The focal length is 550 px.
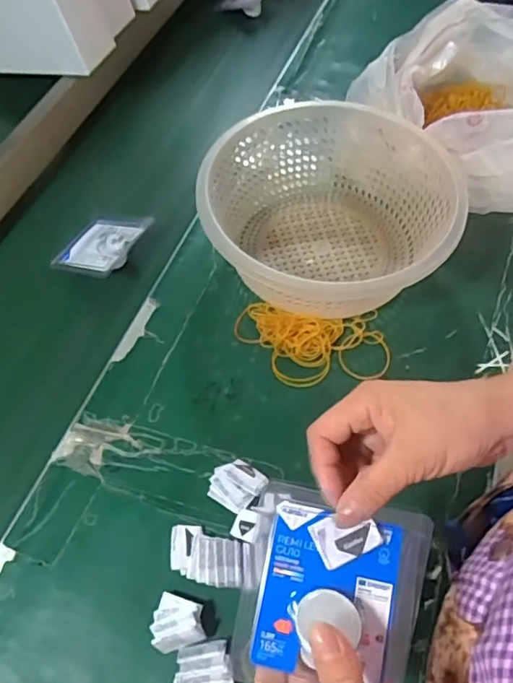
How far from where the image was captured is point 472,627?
0.360 meters

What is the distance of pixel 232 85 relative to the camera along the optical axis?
109.9 cm

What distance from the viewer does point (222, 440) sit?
543 mm

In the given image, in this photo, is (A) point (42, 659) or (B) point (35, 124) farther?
(B) point (35, 124)

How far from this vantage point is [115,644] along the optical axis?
45.0 cm

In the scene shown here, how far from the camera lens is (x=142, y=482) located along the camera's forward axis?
52.1cm

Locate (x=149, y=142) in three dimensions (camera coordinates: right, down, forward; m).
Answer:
(-0.211, -0.392, 1.083)

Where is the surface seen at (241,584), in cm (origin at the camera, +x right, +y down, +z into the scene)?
(-1.2, 20.3, 45.9)

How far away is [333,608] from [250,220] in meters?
0.505

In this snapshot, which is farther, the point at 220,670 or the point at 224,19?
the point at 224,19

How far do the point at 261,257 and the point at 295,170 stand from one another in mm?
134

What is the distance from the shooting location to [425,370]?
0.592 metres

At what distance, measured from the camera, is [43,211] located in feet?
3.267

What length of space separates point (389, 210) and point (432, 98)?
0.201 meters

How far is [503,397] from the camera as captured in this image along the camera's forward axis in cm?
31.1

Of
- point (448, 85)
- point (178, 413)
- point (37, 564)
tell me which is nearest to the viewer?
point (37, 564)

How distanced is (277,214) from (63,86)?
0.361 m

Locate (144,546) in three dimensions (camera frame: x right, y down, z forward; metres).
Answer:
(-0.099, 0.181, 0.488)

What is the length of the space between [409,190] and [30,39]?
1.774 feet

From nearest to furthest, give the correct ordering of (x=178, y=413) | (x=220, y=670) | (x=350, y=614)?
1. (x=350, y=614)
2. (x=220, y=670)
3. (x=178, y=413)

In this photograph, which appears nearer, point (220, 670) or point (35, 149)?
point (220, 670)

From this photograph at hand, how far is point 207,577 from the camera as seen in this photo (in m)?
0.465

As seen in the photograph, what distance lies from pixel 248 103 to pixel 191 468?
879 millimetres
